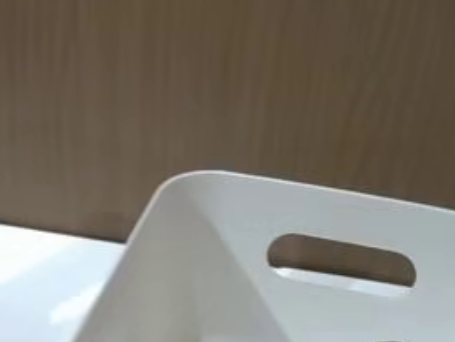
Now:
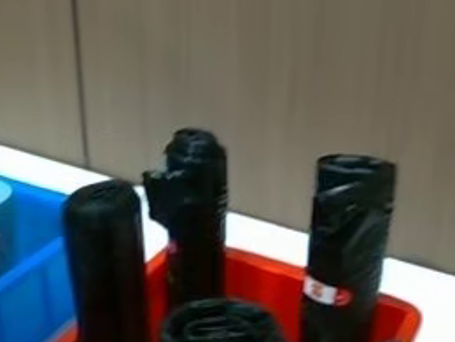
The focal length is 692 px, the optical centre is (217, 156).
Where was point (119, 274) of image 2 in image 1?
out of view
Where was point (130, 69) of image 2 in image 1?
out of view
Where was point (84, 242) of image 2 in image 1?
out of view
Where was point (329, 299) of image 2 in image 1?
out of view
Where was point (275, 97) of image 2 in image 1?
out of view
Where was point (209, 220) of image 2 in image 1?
out of view
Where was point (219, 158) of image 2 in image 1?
out of view
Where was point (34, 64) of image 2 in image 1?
out of view
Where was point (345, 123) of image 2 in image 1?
out of view
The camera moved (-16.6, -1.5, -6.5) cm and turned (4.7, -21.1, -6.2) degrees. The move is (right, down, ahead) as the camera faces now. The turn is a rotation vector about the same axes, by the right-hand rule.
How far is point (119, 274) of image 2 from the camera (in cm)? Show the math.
Match in image 1: out of view, so can't triangulate
Depth by eye ≈ 35.1 cm
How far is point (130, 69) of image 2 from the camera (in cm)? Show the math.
Match in image 1: out of view, so can't triangulate
Depth by eye ≈ 67.1 cm
